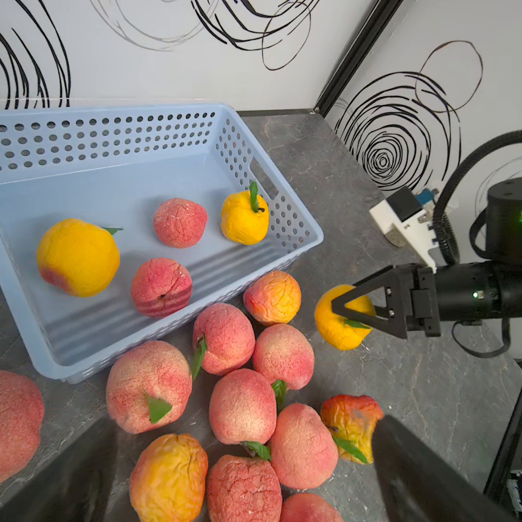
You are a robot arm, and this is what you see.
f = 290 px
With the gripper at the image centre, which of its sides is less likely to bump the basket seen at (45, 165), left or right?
right
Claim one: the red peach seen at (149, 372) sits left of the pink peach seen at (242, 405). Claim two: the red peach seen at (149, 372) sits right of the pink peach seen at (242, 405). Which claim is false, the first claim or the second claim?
the second claim
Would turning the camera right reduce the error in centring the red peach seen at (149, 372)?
no
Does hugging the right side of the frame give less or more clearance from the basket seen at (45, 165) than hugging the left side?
more
